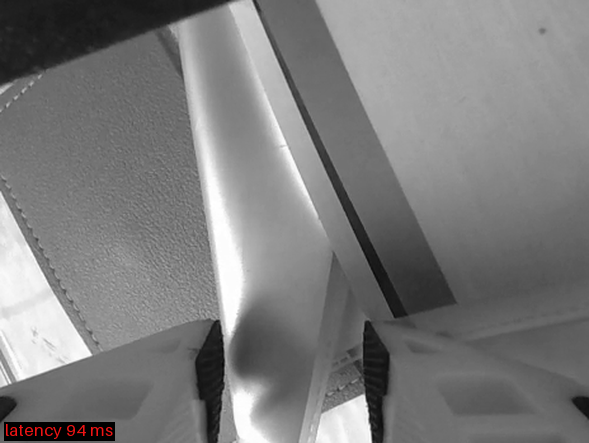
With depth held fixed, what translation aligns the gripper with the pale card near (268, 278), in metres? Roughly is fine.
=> Left: 0.01 m; up: 0.01 m.
